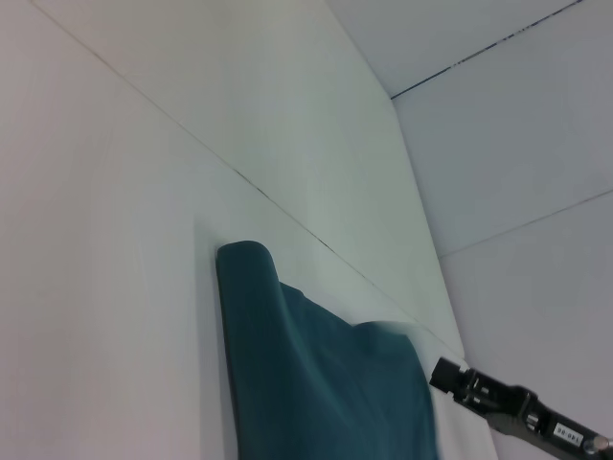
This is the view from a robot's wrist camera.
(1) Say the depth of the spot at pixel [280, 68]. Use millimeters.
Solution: Somewhere near 665 mm.
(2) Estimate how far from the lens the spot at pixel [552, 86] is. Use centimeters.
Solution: Looks like 102.1 cm.
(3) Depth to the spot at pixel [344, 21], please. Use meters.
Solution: 1.032 m or so.
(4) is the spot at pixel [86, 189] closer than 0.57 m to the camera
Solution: Yes
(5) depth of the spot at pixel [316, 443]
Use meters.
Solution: 0.328 m, roughly.
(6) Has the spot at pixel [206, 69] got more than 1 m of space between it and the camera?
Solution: No
